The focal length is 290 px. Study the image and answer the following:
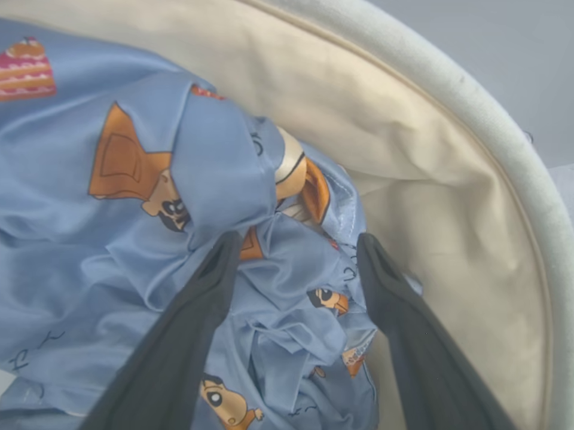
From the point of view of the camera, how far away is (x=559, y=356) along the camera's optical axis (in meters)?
0.092

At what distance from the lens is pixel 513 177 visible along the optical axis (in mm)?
92

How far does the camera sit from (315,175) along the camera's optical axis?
4.44 inches

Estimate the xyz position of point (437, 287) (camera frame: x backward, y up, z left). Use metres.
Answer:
(-0.133, -0.034, -0.070)

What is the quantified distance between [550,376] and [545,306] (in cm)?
2.5

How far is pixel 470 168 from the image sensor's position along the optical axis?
99 mm

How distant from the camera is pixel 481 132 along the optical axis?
9.0 centimetres

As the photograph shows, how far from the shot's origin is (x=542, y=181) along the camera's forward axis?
0.087 meters

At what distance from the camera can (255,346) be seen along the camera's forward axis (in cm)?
13.2

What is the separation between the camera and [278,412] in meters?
0.136

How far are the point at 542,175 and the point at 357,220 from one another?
65mm

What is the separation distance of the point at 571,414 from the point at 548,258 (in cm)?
5.3

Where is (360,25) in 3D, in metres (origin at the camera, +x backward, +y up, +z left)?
(-0.080, 0.054, -0.021)

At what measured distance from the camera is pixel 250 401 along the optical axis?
12.8 centimetres

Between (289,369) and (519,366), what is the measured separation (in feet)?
0.304

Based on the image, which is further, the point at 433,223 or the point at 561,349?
the point at 433,223

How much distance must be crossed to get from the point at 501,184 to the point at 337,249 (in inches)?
2.55

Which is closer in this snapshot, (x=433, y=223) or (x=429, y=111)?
(x=429, y=111)

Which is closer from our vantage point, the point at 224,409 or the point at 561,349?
the point at 561,349

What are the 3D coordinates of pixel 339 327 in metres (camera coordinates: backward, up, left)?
(-0.133, -0.051, -0.024)

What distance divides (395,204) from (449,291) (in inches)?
1.91
